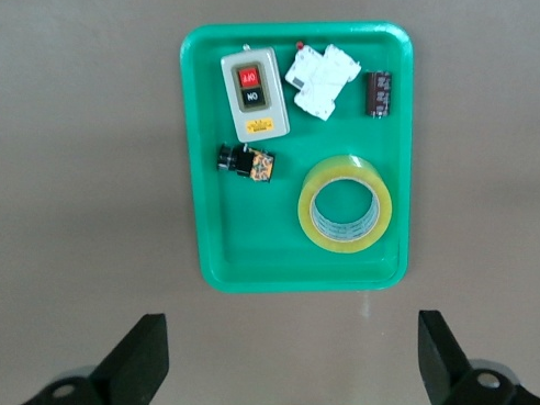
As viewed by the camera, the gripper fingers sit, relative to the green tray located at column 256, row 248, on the right.
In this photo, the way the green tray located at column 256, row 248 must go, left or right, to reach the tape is right.
